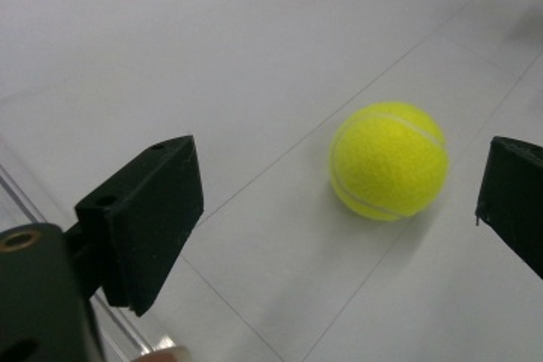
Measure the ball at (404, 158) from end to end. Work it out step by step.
Physical size ≈ 6.3 cm
Endpoints: (329, 169), (447, 152)
Size in the image = √((447 - 329)² + (169 - 152)²) = 119 px
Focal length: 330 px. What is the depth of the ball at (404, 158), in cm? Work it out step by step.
Distance from the camera = focal length × physical size / size in the image = 330 × 6.3 / 119 = 17.5 cm
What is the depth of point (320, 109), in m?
0.249
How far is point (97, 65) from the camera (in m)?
0.243
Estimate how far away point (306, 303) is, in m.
0.173
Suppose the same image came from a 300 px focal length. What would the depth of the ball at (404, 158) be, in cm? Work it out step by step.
Distance from the camera = focal length × physical size / size in the image = 300 × 6.3 / 119 = 15.9 cm
